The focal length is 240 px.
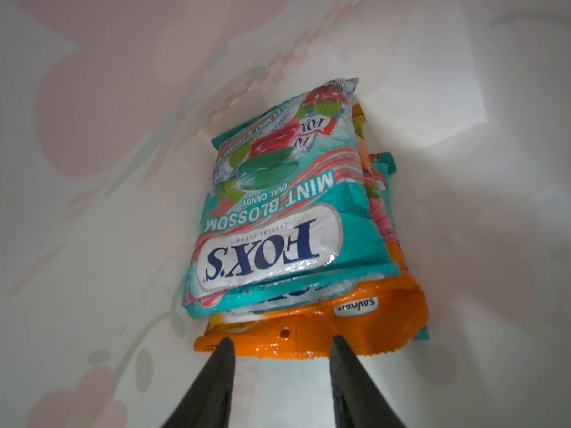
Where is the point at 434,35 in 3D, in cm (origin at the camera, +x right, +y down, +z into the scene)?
(8.5, -9.5, 13.7)

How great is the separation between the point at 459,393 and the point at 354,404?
69 millimetres

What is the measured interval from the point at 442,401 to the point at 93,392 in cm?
15.6

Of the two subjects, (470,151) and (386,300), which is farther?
(470,151)

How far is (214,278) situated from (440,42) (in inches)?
7.18

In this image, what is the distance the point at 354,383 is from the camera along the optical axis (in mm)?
69

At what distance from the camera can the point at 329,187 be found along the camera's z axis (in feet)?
0.409

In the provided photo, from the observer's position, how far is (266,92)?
18.1cm

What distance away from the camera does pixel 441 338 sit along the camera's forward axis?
0.113 metres

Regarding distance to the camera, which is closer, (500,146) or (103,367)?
(103,367)

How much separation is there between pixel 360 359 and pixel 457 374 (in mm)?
42

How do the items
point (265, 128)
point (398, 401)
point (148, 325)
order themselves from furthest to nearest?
1. point (265, 128)
2. point (148, 325)
3. point (398, 401)

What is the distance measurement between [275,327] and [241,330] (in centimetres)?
2.4

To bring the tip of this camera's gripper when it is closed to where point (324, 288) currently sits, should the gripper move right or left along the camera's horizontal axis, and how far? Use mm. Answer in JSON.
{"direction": "right", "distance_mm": 22}

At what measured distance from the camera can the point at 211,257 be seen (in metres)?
0.147

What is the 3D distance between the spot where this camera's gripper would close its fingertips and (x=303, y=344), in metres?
0.031

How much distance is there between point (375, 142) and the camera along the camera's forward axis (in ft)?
0.617

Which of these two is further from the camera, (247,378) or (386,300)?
(247,378)

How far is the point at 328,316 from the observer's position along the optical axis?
12.3cm

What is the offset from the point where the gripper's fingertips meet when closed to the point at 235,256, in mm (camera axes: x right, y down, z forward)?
(-27, -27, 43)

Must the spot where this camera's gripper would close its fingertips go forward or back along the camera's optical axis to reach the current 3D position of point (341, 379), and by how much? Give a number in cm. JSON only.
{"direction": "back", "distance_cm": 1.8}

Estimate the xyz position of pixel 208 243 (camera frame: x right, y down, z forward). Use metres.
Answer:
(-0.050, 0.018, 0.154)

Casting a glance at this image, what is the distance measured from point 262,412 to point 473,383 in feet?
0.348

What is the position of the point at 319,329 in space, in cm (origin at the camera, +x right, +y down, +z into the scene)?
(1.7, 5.5, 12.2)

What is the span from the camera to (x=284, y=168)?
0.148m

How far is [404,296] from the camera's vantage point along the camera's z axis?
111mm

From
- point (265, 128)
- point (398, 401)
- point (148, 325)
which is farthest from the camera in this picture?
point (265, 128)
